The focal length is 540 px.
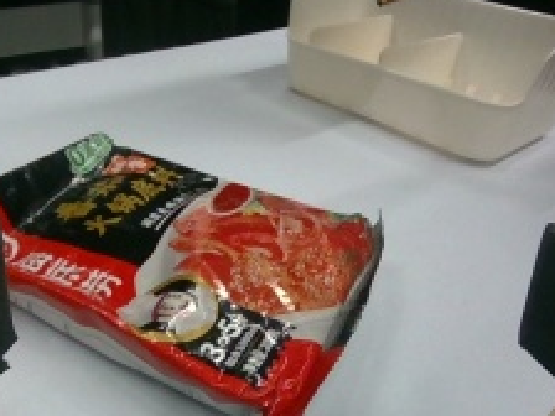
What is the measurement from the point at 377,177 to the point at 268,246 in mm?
178

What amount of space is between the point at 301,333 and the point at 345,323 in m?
0.022

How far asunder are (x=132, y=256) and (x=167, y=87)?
1.002 ft

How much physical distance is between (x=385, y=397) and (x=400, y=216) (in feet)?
0.496

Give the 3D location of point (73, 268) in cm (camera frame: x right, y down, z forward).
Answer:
(-9.1, 2.7, 23.0)

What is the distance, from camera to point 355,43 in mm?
537

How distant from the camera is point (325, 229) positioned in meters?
0.258

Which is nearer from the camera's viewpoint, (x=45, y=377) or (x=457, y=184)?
(x=45, y=377)

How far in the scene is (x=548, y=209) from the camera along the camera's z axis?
38.6 centimetres

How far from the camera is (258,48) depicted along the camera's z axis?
2.166ft

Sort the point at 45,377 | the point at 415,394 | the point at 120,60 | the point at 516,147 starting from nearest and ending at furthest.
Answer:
the point at 45,377 < the point at 415,394 < the point at 516,147 < the point at 120,60

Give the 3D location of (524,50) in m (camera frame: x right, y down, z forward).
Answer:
(0.211, -0.136, 0.495)

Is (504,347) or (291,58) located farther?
(291,58)

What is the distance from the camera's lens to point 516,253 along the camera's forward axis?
0.333 metres

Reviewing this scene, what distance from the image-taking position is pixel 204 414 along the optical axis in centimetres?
20.4

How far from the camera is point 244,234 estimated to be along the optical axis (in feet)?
0.805

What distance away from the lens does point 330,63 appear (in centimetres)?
47.6

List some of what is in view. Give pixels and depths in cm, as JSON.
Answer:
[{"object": "tray", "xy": [459, 112], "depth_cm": 41.8}]
